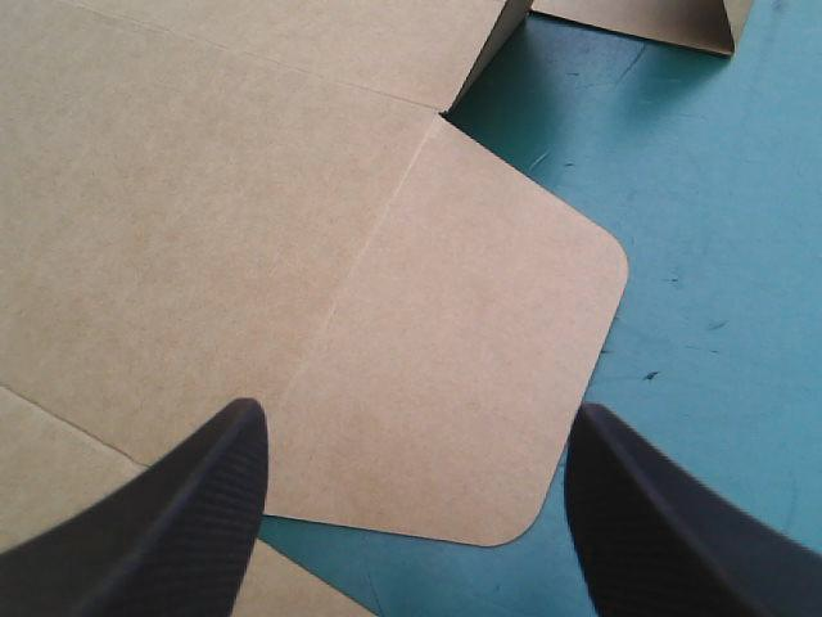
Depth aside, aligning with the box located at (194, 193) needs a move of 101 mm left and 6 mm up.
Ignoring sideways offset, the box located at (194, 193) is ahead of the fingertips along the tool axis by 184 mm.
